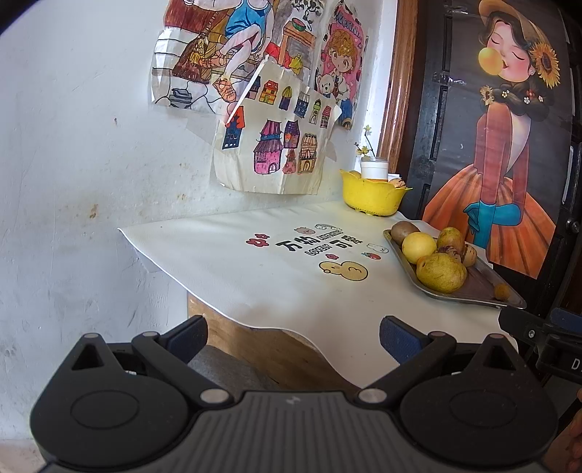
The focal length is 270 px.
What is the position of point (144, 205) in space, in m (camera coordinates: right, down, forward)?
(-0.217, -0.068, 0.348)

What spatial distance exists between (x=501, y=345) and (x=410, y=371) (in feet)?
0.130

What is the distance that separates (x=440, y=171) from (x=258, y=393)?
1092 millimetres

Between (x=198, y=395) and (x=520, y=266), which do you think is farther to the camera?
(x=520, y=266)

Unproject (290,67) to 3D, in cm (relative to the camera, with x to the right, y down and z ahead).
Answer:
(-0.6, -38.4, 46.5)

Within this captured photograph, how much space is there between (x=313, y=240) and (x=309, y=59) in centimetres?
42.4

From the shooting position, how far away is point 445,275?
0.952ft

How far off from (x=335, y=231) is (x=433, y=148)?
0.708 meters

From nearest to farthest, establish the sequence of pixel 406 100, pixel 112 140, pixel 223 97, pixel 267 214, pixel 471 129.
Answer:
1. pixel 112 140
2. pixel 223 97
3. pixel 267 214
4. pixel 406 100
5. pixel 471 129

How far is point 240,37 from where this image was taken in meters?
0.344

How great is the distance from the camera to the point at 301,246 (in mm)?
398

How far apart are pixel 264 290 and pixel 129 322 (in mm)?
279

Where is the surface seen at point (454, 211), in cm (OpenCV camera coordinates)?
(63.8, -16.2, 91.9)

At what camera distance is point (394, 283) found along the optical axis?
33.0 centimetres

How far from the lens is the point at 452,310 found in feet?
0.925

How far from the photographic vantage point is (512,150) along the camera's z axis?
729 millimetres

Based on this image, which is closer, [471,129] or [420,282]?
[420,282]

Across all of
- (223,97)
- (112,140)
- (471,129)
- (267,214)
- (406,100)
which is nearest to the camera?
(112,140)

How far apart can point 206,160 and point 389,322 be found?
15.39 inches

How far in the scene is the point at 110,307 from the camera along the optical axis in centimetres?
33.8

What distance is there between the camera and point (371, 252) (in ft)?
1.416

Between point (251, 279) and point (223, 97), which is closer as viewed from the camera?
point (251, 279)

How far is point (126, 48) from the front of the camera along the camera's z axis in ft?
0.722
